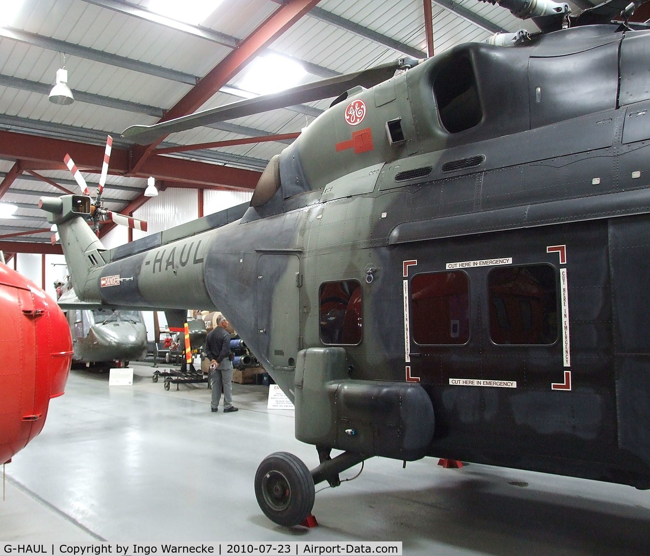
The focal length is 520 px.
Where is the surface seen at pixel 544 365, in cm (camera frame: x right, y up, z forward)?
(125, -50, 293)

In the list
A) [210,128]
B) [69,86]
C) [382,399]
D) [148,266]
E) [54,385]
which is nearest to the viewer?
[382,399]

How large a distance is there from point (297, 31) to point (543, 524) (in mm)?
9686

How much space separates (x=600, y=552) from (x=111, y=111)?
46.5 ft

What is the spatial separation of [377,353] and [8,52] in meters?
11.0

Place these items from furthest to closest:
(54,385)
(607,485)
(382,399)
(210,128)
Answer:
(210,128), (607,485), (54,385), (382,399)

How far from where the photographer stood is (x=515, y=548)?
11.3ft

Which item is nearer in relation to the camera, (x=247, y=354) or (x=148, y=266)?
(x=148, y=266)

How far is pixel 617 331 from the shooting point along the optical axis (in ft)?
8.88

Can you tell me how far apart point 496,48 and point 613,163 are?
117cm

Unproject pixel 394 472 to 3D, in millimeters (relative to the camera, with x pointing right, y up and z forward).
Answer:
(698, -1960, 5203)

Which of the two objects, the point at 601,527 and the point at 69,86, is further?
the point at 69,86

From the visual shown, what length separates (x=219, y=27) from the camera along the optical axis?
10219 mm

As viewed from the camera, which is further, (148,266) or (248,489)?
(148,266)

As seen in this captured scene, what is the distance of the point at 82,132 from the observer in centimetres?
1460

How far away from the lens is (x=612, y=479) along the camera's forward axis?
2770 millimetres

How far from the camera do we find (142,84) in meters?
12.4

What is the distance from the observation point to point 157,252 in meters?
6.46

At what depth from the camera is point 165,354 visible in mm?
19734

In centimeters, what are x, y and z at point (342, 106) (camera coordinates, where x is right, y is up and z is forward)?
(15, 143, 428)

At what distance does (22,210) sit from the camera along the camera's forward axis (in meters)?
25.1

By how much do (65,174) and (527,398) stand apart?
20.7m

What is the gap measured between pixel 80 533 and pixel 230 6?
9.06 m
